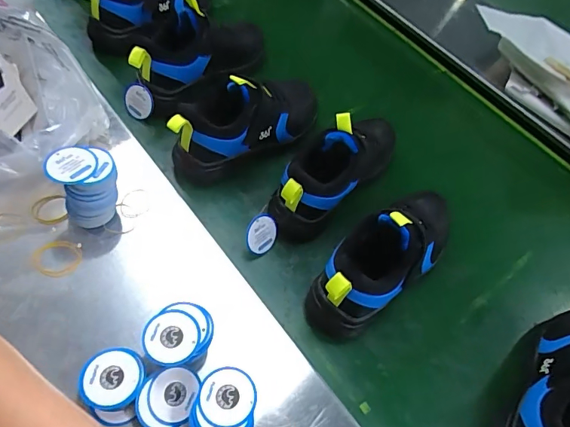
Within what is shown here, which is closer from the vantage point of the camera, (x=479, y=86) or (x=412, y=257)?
(x=412, y=257)

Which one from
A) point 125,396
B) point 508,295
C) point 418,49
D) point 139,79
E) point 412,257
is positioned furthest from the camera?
point 418,49

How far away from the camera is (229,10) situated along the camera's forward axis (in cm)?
76.9

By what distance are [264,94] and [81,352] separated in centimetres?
36.2

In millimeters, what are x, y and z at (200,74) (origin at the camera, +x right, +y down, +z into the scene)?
(-121, -197, 604)

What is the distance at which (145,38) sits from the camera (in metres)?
0.537

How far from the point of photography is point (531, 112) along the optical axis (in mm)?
692

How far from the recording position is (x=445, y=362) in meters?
0.480

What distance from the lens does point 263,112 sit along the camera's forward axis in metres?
0.546

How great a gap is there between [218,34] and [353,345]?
1.469 ft

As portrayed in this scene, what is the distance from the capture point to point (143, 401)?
0.367 metres

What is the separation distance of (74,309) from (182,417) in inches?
5.89

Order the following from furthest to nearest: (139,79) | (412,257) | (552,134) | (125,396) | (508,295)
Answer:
(552,134) → (139,79) → (508,295) → (412,257) → (125,396)

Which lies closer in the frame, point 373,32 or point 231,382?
point 231,382

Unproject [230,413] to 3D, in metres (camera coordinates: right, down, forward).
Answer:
(-0.046, 0.167, 0.355)

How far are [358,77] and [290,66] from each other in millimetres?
145

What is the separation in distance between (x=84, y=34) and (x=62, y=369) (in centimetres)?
51.1

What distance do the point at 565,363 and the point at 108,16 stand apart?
732 mm

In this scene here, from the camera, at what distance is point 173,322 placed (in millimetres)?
383

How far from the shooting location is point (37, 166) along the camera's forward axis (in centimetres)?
43.6

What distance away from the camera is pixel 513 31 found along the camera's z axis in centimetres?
69.7

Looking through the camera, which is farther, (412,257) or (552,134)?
(552,134)

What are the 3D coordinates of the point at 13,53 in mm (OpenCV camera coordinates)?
(-316, -187, 494)
